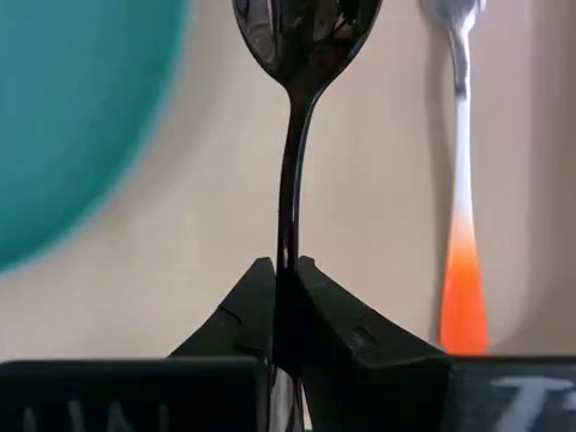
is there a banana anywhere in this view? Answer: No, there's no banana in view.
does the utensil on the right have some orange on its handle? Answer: Yes, the lower part of its handle is orange.
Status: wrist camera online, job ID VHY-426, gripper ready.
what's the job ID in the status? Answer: The job ID is VHY-426.
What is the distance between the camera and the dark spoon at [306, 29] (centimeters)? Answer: 9.2 centimetres.
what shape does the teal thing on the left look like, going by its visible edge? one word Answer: Round
